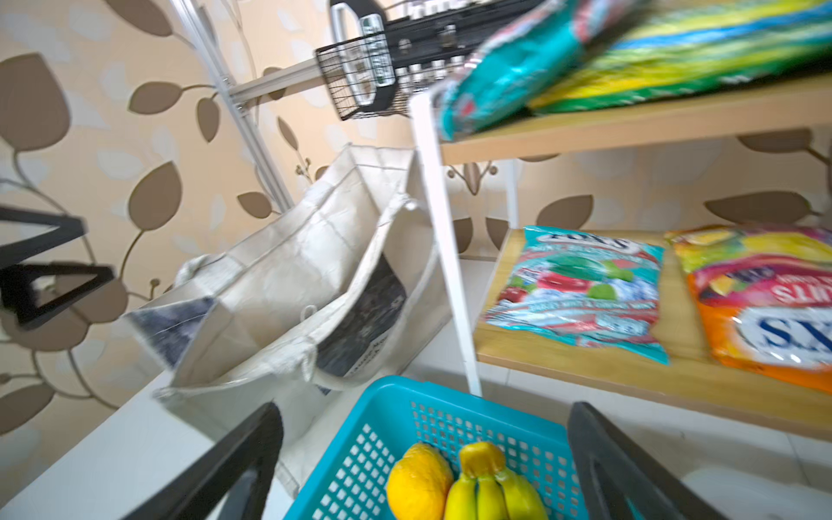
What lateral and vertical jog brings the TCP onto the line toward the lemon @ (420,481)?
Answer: 0.3 cm to the left and 22.3 cm down.
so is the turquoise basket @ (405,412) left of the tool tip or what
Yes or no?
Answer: Yes.
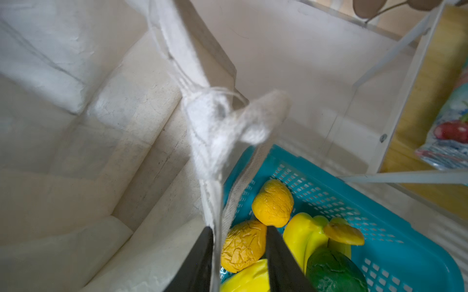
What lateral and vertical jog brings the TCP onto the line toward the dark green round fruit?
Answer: 11.1 cm to the right and 12.7 cm down.
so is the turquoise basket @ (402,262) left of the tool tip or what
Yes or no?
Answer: No.
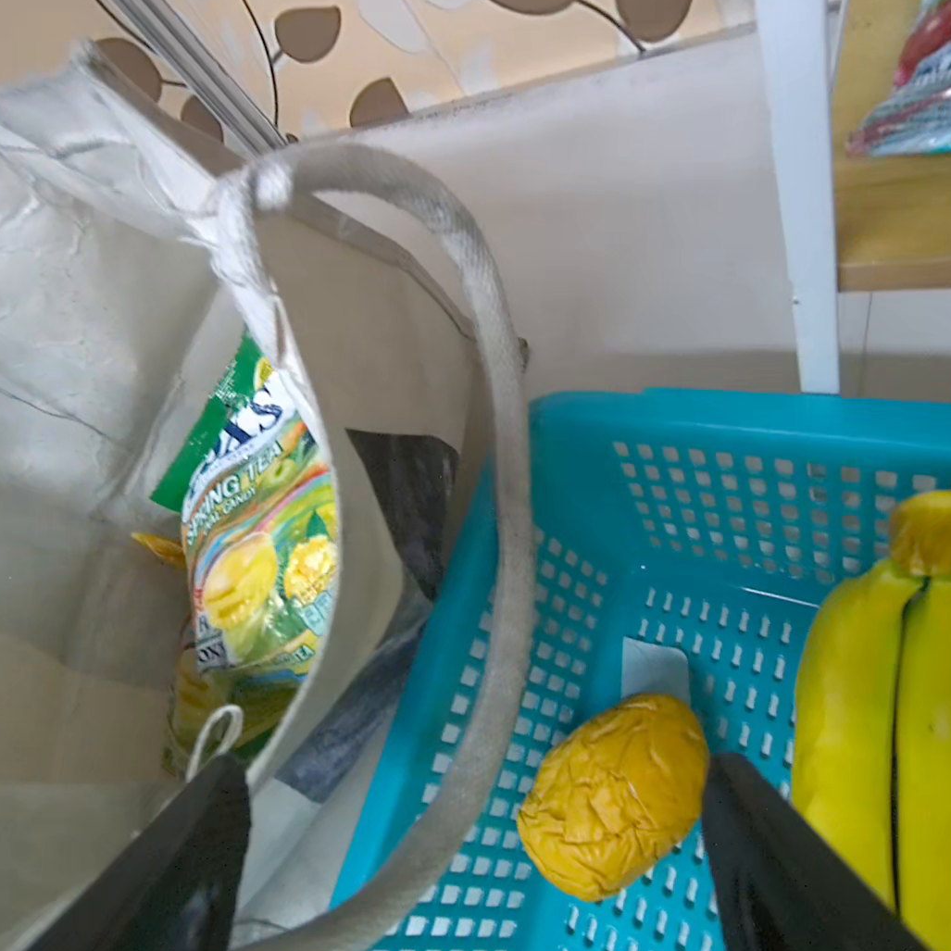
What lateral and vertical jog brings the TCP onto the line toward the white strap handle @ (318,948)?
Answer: 3.7 cm to the left and 8.3 cm down.
